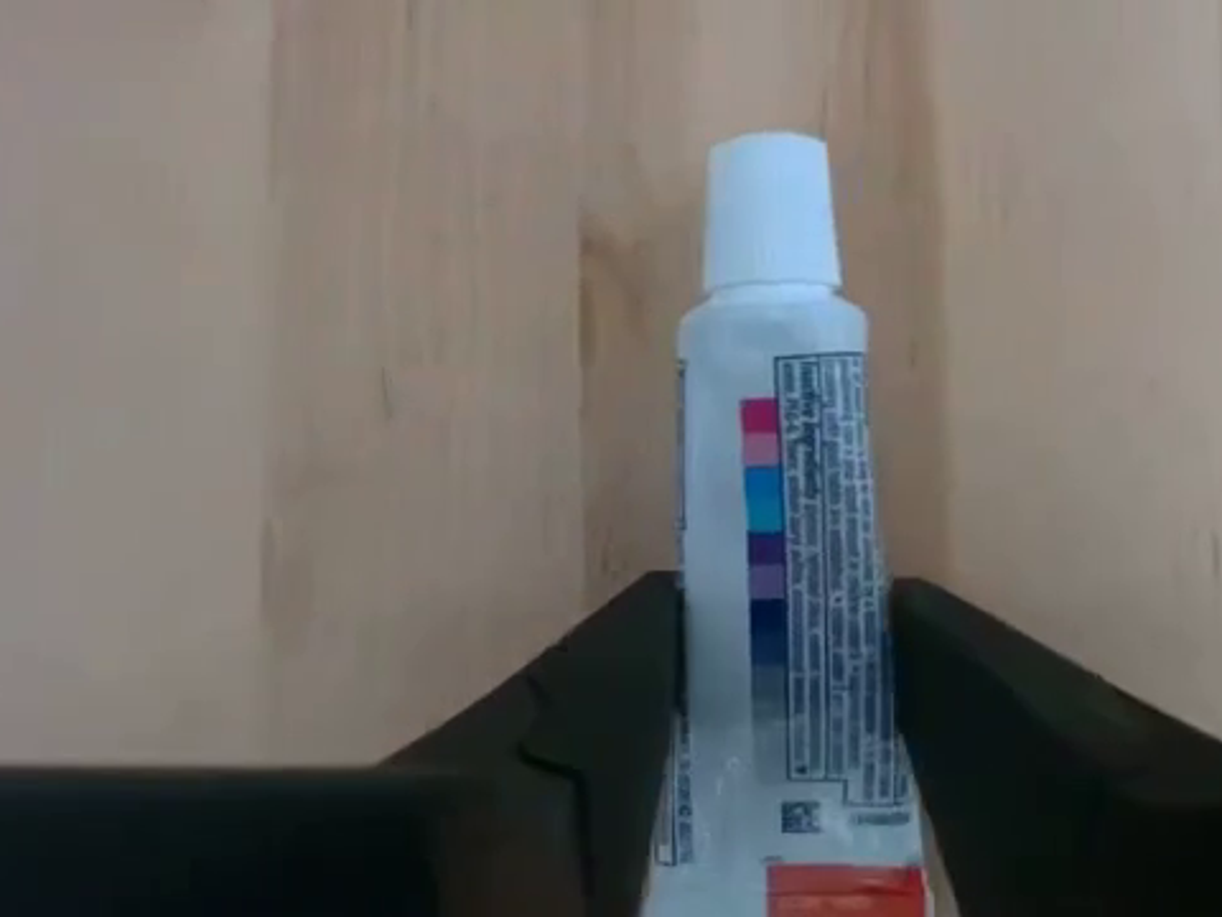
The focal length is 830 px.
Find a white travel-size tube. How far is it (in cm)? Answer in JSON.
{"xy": [790, 801], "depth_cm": 9.1}
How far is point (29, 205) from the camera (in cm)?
11.8
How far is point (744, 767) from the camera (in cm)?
9.1
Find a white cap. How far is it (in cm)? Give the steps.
Position in the image: (772, 238)
Endpoints: (706, 213), (831, 208)
Apparent size = √((831 - 706)² + (213 - 208)²) = 125 px
True size ≈ 1.5 cm
Depth = focal length × true size / apparent size = 830 × 1.5 / 125 = 10.0 cm
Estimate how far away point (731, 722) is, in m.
0.092
